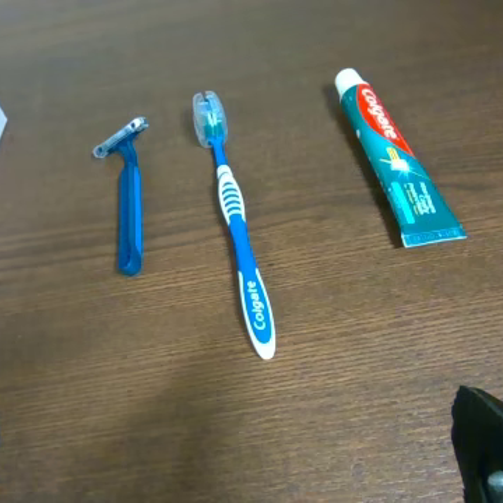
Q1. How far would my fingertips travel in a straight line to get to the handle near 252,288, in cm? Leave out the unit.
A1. 14.2

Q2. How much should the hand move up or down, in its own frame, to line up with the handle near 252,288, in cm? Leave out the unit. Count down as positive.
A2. 4.4

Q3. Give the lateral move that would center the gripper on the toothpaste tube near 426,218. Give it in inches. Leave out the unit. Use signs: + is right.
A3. 4.5

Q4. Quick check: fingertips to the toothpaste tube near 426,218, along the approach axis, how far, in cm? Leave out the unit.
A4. 15.8

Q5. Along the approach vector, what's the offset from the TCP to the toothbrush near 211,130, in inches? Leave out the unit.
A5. 9.4

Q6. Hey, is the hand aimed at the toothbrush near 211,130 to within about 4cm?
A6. Yes.

